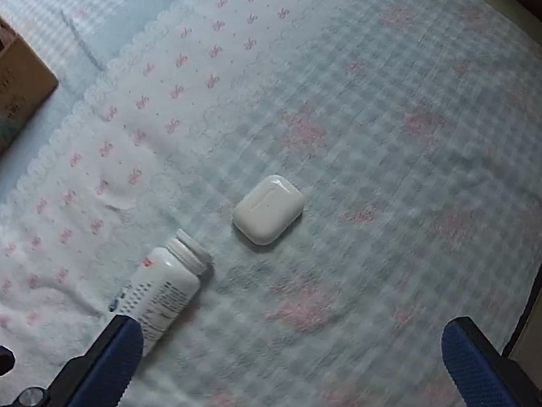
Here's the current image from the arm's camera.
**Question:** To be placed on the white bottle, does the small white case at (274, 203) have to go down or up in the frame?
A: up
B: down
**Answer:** B: down

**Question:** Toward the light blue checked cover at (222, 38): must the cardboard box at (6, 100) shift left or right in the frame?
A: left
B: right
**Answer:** B: right

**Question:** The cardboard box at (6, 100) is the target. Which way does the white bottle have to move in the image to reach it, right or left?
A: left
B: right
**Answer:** A: left

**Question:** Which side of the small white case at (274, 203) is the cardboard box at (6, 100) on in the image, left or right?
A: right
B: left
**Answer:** B: left

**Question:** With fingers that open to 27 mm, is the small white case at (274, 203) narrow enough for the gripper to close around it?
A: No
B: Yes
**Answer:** A: No

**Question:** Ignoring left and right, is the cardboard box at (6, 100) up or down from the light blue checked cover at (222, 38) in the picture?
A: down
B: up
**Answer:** A: down

